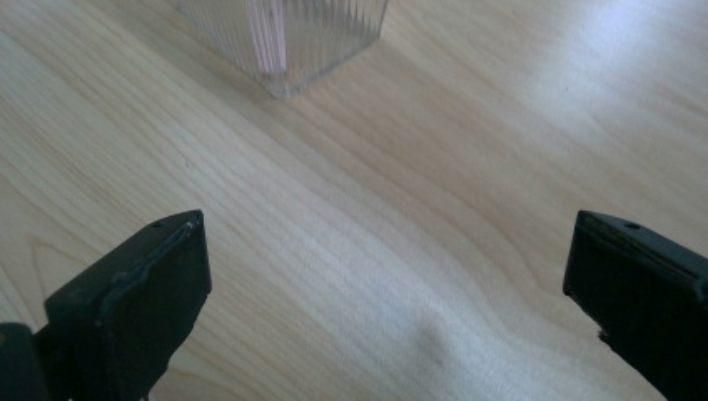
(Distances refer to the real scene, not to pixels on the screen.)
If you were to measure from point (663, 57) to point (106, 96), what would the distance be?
1.093 ft

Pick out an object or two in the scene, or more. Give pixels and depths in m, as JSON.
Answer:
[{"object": "cup", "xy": [288, 39], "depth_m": 0.159}]

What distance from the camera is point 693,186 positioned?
0.618ft

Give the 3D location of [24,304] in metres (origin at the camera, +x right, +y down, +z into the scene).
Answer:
(-0.125, 0.040, 0.138)

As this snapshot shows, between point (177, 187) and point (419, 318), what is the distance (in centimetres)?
12.1

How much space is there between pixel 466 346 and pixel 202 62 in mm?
193

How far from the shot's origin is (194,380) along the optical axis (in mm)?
131

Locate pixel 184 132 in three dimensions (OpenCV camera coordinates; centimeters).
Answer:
(-8.2, -3.4, 17.7)

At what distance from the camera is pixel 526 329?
5.87 inches

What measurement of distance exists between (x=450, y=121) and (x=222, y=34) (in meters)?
0.127

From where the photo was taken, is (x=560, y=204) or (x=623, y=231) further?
(x=560, y=204)

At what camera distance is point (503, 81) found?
0.689 feet

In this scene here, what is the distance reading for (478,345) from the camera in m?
0.145

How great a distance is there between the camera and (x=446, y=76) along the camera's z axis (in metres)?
0.208

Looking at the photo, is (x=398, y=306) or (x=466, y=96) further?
(x=466, y=96)

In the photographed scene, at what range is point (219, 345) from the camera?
0.137 metres

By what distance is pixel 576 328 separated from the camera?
151 mm

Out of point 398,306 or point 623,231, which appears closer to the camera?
point 623,231
